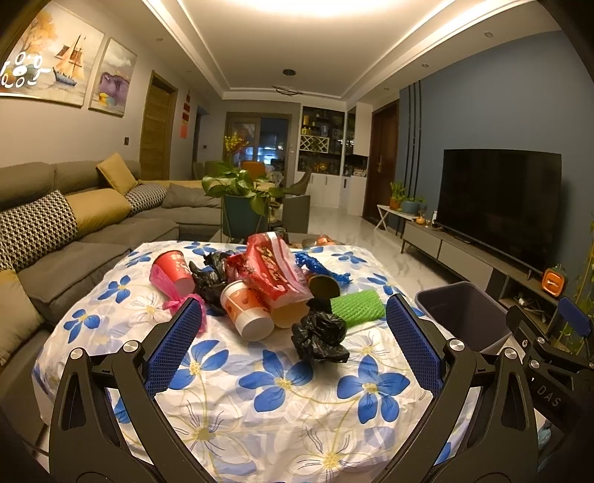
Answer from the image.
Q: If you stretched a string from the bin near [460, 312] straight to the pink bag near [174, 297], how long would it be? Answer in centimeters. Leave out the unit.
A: 71.3
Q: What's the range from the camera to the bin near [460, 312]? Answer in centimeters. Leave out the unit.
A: 50.3
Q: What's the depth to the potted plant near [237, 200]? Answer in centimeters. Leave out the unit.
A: 74.6
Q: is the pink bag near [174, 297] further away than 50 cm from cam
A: no
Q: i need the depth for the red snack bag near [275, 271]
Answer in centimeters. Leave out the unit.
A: 35.3
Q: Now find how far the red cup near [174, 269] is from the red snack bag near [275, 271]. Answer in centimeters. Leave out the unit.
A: 18.8
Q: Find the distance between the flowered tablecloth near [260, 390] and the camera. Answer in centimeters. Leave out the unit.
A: 22.7
